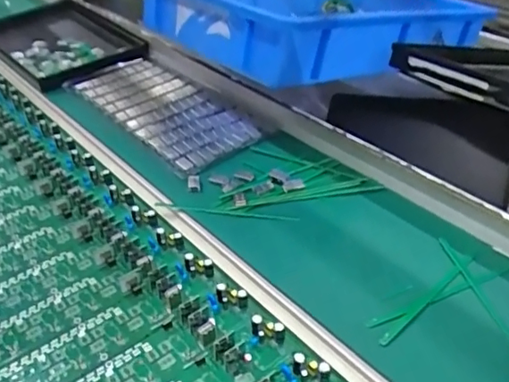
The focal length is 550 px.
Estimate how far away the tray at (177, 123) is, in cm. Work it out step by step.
Endpoints: (71, 87), (261, 136)
Actual size ≈ 27.3 cm
Size in the image = √((261 - 71)² + (136 - 87)²) = 196 px
Distance = focal length · actual size / size in the image = 550 · 27.3 / 196 = 76.6 cm
